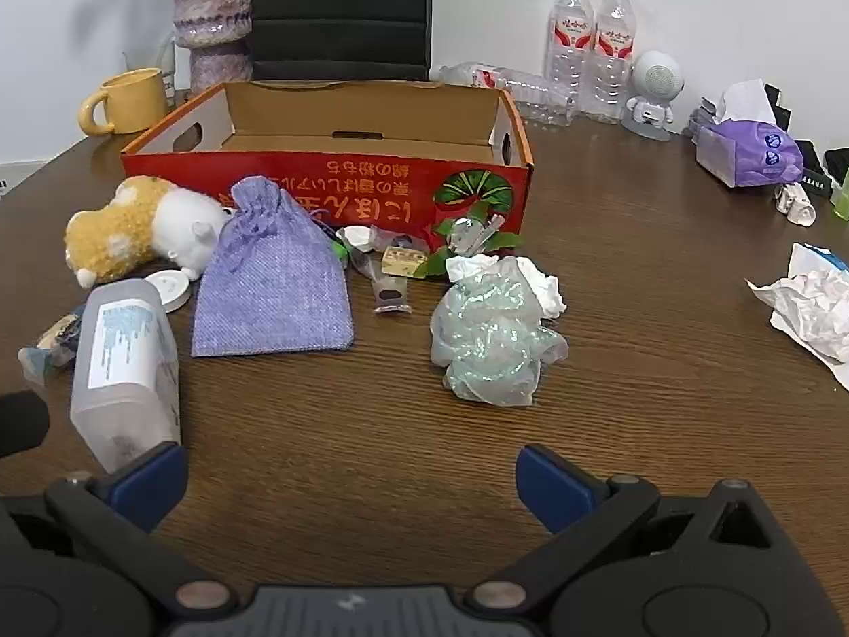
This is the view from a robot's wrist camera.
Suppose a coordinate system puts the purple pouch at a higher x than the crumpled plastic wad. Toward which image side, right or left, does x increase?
left

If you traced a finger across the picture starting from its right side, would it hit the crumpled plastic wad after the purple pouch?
no

